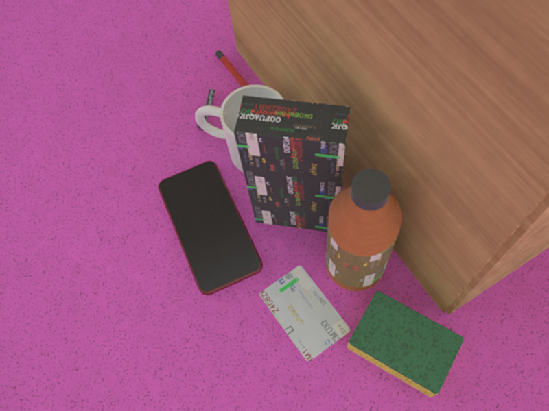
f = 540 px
What depth would a depth sensor at the camera report for the bottle at column 361, row 231?
About 0.433 m from the camera.
Range to the phone at column 209, row 228?
I'd estimate 0.588 m.
Estimate the distance from the camera to pixel column 464, row 302.
I'd say 0.521 m.
